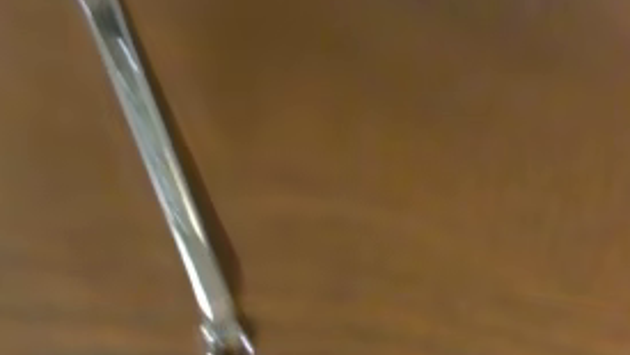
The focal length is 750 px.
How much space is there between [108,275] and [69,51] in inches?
2.94

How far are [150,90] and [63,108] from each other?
0.096ft

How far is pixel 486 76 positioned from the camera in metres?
0.297

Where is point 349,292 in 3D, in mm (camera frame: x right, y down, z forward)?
(12, 43, 279)

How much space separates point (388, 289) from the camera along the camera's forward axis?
0.937 feet

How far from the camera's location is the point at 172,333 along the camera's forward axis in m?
0.252

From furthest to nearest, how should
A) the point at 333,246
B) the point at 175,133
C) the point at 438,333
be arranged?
1. the point at 438,333
2. the point at 333,246
3. the point at 175,133

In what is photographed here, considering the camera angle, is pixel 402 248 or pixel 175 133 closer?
pixel 175 133

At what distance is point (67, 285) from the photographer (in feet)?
0.775

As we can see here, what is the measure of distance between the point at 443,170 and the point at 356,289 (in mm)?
55

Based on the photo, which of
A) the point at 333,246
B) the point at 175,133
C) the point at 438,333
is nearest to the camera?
the point at 175,133

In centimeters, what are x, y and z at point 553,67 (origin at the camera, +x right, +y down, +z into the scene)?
(8.7, -4.0, 30.8)

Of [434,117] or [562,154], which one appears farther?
[562,154]

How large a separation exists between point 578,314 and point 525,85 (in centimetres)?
9.6

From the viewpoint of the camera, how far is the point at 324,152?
0.272m

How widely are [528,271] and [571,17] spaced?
0.097 metres

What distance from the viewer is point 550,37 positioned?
307 millimetres

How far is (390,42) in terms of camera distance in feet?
0.918

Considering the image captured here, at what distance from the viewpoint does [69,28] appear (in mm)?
233

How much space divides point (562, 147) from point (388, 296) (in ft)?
0.296

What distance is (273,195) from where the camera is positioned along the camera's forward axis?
0.265 meters

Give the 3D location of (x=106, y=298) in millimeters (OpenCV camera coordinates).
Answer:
(-70, 41, 242)
